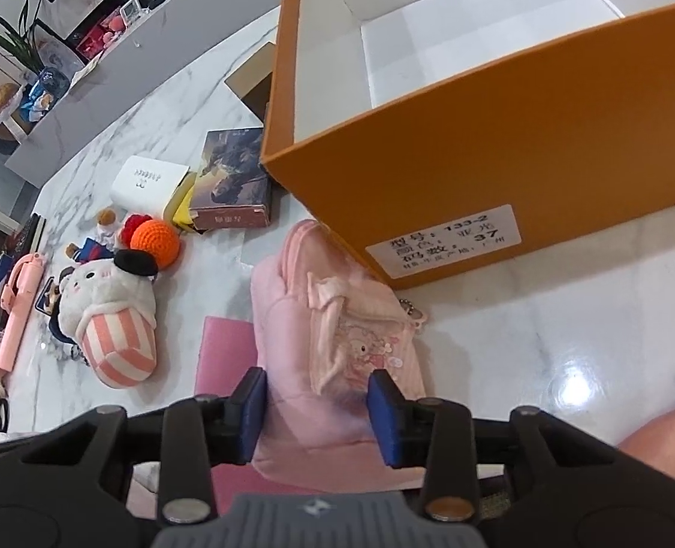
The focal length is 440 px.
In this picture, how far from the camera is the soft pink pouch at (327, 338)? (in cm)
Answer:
I'd say 13.8 cm.
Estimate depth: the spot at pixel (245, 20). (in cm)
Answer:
Close to 154.7 cm.
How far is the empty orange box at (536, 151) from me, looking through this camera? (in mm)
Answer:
The depth is 152 mm.
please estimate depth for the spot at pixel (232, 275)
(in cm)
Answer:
I'd estimate 31.6 cm.
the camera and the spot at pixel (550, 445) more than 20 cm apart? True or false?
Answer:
false
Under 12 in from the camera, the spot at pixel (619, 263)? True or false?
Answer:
true
